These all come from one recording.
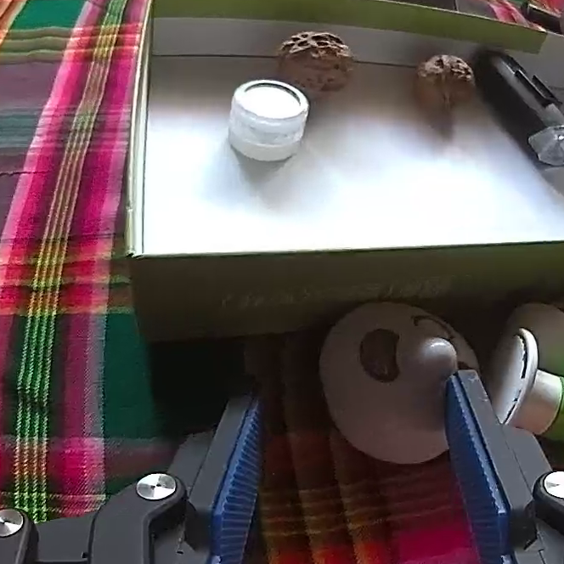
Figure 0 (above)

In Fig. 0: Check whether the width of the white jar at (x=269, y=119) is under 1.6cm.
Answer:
No
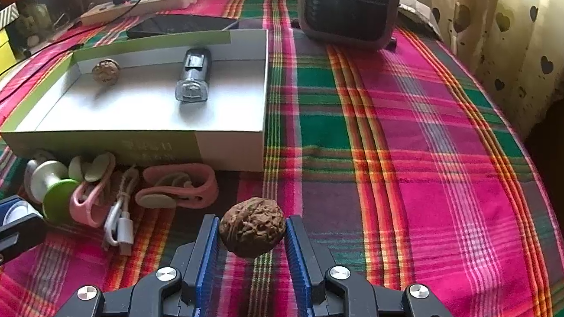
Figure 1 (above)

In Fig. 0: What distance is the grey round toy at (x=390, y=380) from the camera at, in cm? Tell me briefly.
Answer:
About 11.9cm.
